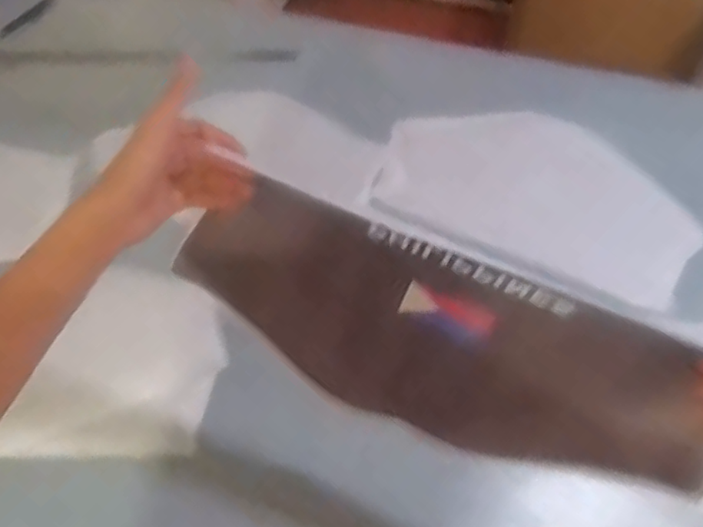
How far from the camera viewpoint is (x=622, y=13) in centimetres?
175.7

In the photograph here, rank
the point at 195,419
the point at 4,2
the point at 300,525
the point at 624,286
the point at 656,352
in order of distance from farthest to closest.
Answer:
the point at 4,2 → the point at 624,286 → the point at 195,419 → the point at 300,525 → the point at 656,352

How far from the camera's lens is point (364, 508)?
27.67 inches

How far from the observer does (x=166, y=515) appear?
0.688 meters

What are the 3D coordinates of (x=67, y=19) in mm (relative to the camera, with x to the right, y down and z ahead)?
(-602, -518, 1246)

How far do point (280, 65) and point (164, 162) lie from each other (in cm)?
72.6

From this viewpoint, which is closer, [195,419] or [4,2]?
[195,419]

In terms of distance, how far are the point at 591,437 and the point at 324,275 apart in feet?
0.875

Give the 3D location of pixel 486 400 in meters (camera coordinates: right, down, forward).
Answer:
(0.124, 0.127, 0.560)

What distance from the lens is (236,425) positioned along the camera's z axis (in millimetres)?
723

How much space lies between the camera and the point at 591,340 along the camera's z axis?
50.9cm

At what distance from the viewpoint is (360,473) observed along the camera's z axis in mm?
715

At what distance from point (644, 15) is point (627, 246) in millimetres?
1078

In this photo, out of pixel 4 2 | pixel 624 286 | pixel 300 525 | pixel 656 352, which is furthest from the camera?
pixel 4 2

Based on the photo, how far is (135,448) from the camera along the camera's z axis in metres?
0.779

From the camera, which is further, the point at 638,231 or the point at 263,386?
the point at 638,231

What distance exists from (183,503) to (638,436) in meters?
0.493

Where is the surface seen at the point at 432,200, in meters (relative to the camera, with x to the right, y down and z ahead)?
(0.136, -0.107, 1.022)

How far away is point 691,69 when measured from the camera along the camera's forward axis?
173.0 cm

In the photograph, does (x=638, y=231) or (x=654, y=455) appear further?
(x=638, y=231)

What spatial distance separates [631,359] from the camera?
0.496 m

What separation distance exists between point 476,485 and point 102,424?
0.480 metres

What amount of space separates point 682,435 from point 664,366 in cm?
5.4
